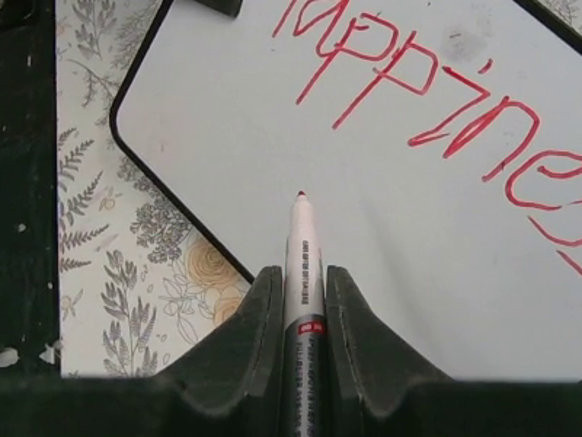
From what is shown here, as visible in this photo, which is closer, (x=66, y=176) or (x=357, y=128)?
(x=357, y=128)

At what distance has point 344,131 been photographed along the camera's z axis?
0.29 metres

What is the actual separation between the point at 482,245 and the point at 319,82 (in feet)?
0.38

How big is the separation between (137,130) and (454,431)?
13.67 inches

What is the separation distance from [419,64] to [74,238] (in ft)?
0.86

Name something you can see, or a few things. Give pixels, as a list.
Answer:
- red marker (303,347)

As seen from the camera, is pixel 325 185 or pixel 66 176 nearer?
pixel 325 185

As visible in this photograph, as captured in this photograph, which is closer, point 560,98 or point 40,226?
point 560,98

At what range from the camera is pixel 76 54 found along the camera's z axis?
0.46 meters

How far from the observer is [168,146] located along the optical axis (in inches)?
13.68

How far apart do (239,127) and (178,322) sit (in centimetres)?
13.3

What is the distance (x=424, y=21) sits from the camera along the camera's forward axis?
0.26m

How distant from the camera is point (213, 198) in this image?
33.9 cm

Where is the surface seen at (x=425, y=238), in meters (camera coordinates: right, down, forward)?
(0.067, 0.010, 0.282)

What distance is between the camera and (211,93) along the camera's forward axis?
32.4 cm

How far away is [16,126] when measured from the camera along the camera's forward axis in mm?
448

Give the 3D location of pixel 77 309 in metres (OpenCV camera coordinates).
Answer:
(-0.139, 0.059, 0.380)

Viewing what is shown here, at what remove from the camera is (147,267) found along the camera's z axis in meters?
0.39
